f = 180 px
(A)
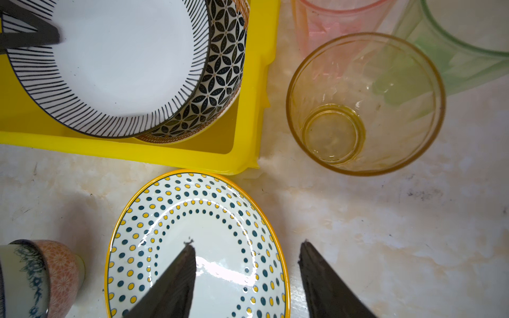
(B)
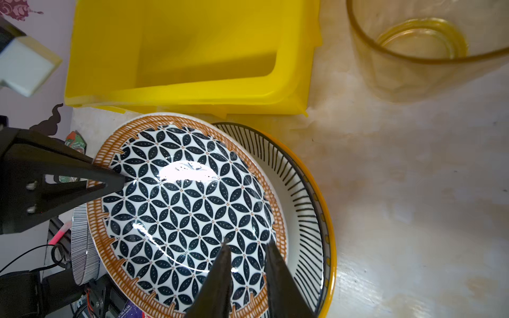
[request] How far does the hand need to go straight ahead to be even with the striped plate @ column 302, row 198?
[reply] 1.9 inches.
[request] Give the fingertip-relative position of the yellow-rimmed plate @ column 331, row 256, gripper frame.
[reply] 2.5 inches to the right, 1.5 inches down, 0.9 inches forward.
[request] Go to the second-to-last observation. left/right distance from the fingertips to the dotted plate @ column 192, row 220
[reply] 2.5 inches to the left.
